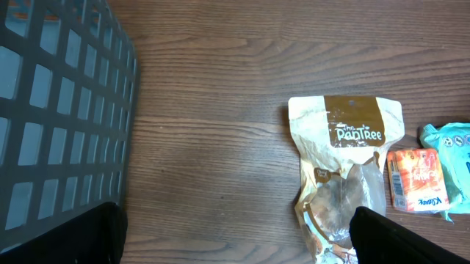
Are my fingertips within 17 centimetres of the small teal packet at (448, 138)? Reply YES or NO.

NO

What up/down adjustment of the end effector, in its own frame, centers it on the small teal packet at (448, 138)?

6.5 centimetres down

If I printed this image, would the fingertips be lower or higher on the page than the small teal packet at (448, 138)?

lower

